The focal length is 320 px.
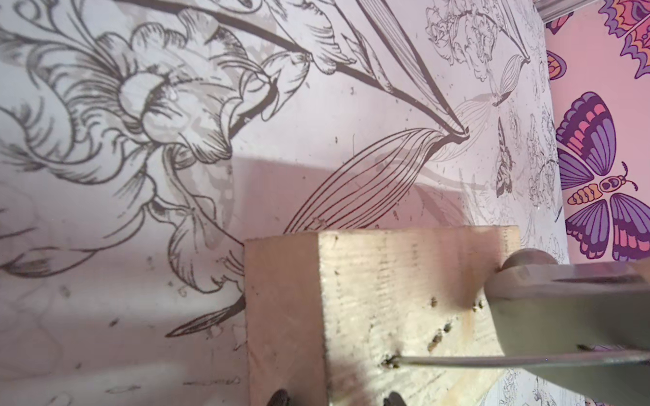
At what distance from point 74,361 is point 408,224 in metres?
0.162

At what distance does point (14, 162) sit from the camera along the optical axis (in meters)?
0.079

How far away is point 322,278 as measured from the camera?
0.087 meters

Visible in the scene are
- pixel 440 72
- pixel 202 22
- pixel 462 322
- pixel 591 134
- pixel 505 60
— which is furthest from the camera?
pixel 591 134

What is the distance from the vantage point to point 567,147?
0.631 metres

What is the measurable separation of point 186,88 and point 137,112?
0.059 feet

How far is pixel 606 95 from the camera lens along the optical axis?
59.0 cm

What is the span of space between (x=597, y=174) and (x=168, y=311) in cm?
75.7

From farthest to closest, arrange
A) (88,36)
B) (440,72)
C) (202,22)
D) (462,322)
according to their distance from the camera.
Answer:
(440,72)
(462,322)
(202,22)
(88,36)

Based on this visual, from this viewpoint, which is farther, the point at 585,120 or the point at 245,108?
the point at 585,120

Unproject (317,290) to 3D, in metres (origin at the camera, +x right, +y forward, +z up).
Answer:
(-0.002, 0.087, -0.023)

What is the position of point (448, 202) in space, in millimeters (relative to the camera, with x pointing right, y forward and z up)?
(92, 238, 0)

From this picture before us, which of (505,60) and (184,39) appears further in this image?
(505,60)

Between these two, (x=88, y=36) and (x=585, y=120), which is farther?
(x=585, y=120)

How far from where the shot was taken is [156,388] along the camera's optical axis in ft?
0.297

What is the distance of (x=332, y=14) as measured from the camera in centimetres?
16.9

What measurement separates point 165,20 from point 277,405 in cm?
11.3

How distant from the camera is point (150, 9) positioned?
0.347ft

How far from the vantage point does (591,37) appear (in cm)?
61.1

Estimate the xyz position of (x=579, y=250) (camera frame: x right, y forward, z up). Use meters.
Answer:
(0.503, 0.611, -0.090)

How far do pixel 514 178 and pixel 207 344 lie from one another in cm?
38.2

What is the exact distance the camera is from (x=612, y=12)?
1.934 feet

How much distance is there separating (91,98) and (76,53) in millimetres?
11
